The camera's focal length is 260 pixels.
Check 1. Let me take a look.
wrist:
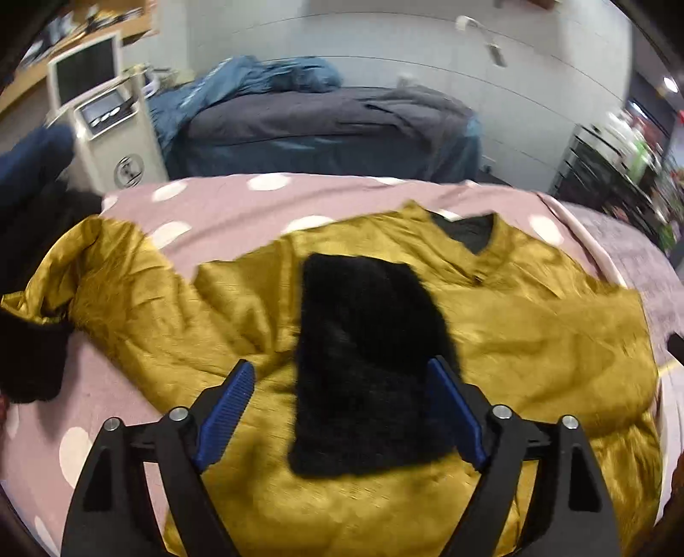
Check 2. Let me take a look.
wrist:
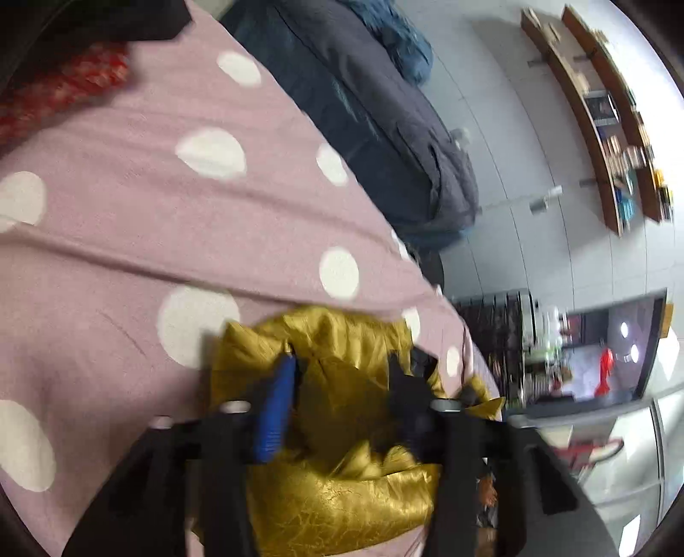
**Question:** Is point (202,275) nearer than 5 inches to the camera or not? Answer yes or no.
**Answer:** no

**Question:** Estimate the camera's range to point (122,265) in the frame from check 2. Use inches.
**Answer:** 5.9 inches

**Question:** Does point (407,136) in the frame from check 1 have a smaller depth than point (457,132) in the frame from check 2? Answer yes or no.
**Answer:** yes

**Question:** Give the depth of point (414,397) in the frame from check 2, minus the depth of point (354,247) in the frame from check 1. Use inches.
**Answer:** -6.1 inches

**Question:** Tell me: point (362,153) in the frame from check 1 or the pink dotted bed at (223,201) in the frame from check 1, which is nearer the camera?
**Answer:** the pink dotted bed at (223,201) in the frame from check 1

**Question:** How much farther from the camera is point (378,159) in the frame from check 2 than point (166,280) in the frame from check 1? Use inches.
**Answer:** 22.7 inches

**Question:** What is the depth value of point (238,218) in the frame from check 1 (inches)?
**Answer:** 12.7 inches

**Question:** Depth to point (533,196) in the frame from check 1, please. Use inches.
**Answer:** 15.4 inches

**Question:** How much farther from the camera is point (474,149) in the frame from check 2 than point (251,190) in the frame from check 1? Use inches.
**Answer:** 29.5 inches

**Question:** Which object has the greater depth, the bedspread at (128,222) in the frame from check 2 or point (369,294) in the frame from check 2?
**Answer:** point (369,294) in the frame from check 2

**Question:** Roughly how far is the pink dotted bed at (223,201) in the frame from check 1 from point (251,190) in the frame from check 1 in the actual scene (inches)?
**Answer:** 1.9 inches

